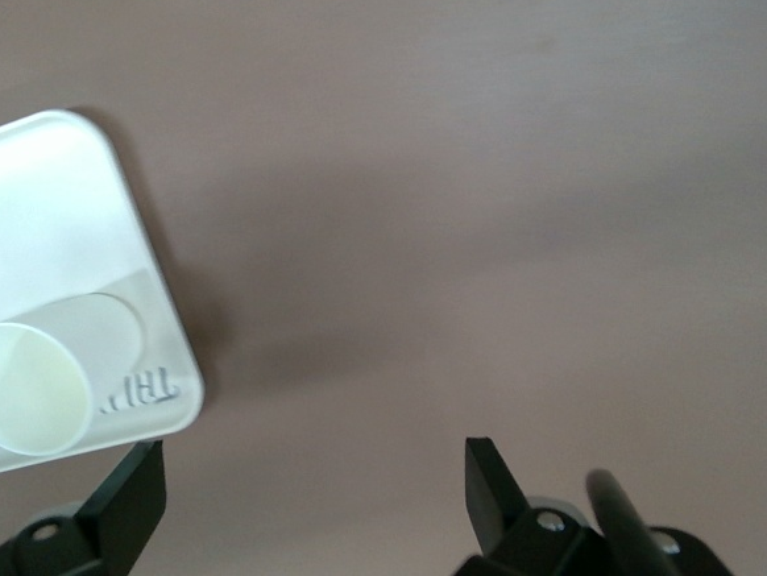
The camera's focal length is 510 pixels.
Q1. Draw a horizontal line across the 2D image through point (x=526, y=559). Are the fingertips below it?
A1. no

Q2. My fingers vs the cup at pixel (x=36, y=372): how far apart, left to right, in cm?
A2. 16.9 to the left

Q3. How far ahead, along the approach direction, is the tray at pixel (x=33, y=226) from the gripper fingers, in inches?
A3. 6.8

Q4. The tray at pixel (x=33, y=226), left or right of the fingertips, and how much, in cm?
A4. 19.0 to the left

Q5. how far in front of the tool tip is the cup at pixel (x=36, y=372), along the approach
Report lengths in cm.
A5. 12.9

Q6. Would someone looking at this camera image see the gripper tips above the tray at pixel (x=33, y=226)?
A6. no

